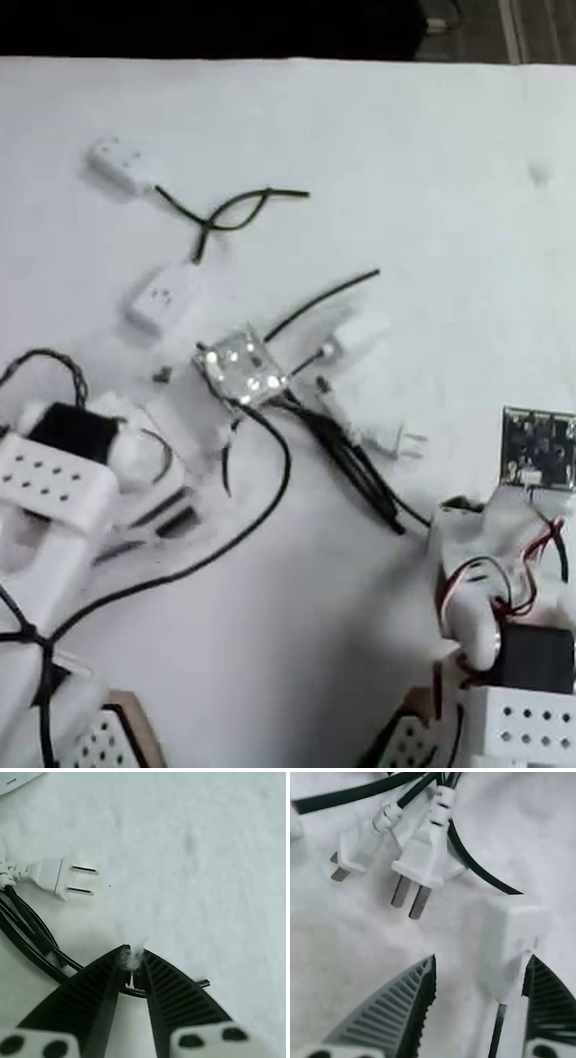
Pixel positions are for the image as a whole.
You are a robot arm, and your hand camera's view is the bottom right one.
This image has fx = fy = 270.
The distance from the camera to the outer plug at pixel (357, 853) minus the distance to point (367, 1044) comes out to 0.037 m.
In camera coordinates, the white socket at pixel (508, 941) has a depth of 0.135 m.
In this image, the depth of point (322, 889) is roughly 0.156 m.
